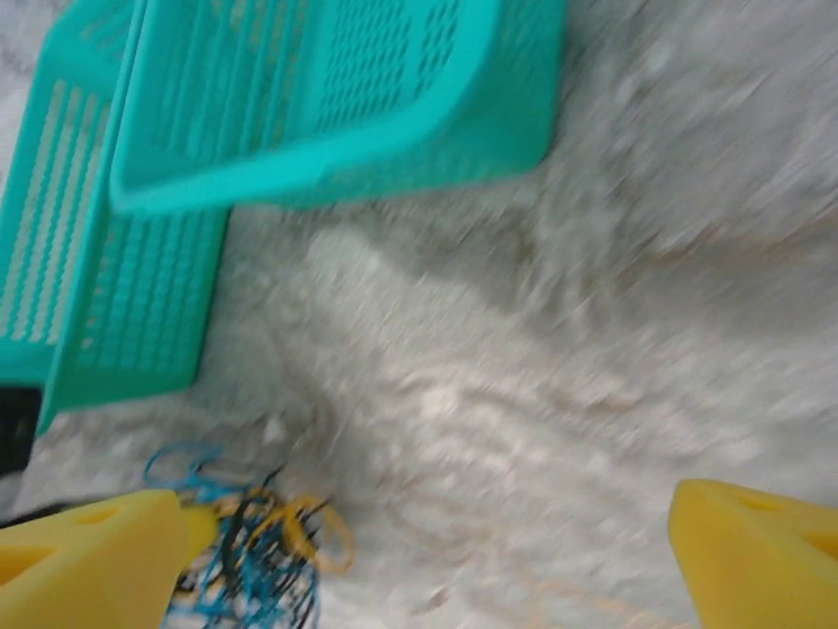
Q1. The teal basket seen at (301, 104): how far above or below the gripper axis, as the wrist camera sees it? Give it in inches.
A1. 2.1 up

Q2. How far is the teal basket seen at (301, 104) displaced sideways from the gripper fingers? Give it in inches.
A2. 3.3 to the left

Q3. Along the direction of approach, how far does the teal basket seen at (301, 104) lie ahead of the tips? Give it in inches.
A3. 12.6

